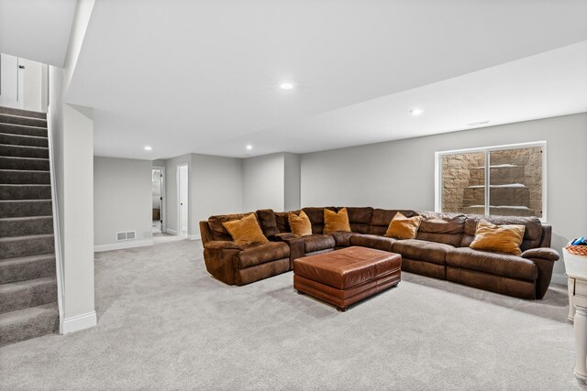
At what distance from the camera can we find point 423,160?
17.5 feet

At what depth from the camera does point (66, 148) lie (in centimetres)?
257

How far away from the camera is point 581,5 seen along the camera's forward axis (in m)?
1.22

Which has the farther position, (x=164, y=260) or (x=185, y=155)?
(x=185, y=155)

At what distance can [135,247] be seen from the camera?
252 inches

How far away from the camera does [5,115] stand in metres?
4.31

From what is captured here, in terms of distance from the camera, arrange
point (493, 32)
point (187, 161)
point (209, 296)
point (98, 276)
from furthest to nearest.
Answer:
point (187, 161) > point (98, 276) > point (209, 296) > point (493, 32)

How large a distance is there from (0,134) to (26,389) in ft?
12.7

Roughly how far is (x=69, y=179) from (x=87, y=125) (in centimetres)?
56

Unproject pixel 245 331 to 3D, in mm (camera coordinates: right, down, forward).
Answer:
(-441, 1243, 2523)

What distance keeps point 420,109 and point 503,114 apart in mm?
1230

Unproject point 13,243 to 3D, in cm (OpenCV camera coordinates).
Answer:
(-295, 50, 290)

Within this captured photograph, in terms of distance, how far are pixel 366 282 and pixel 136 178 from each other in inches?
235

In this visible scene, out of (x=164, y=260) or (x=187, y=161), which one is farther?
(x=187, y=161)

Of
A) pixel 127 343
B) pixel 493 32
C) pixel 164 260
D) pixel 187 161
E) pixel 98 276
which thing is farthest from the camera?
pixel 187 161

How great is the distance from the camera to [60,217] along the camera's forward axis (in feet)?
9.52

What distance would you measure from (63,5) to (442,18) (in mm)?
2267

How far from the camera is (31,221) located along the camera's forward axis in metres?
3.13

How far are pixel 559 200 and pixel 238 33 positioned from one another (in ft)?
15.8

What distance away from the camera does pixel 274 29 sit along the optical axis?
1.46 metres

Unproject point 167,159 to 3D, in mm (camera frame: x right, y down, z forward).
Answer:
(-3840, -1089, 8391)

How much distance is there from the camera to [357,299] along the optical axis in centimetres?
309
